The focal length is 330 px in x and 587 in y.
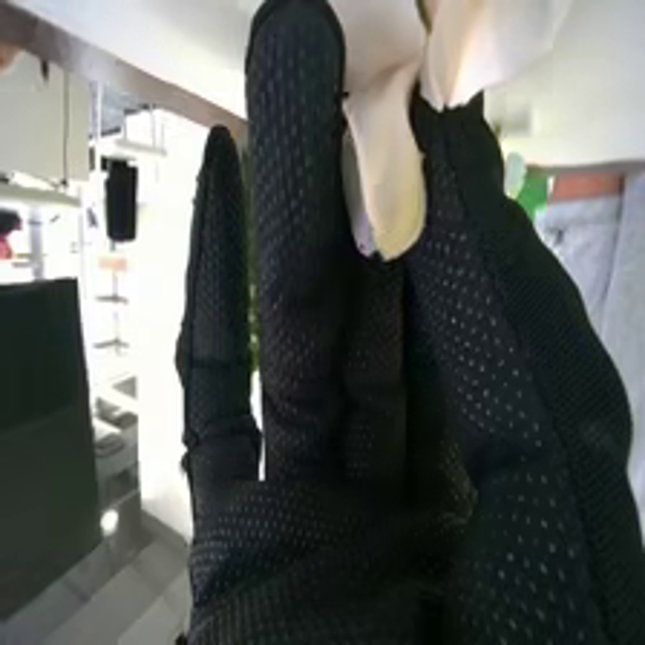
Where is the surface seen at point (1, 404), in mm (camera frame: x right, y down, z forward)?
(-618, 90, 616)

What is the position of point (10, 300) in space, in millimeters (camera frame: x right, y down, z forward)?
(-620, -21, 634)

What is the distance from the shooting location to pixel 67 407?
721 millimetres

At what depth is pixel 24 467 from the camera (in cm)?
64.3

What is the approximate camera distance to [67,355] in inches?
28.59

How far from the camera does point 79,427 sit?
74.2 cm

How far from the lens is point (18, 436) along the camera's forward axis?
63.7 cm

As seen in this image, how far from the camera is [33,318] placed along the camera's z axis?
26.27 inches

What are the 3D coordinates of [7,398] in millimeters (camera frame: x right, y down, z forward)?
(-614, 85, 623)

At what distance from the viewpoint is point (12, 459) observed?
0.627 m

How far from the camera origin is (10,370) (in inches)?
24.77

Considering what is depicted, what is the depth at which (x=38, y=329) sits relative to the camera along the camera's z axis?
67.6cm
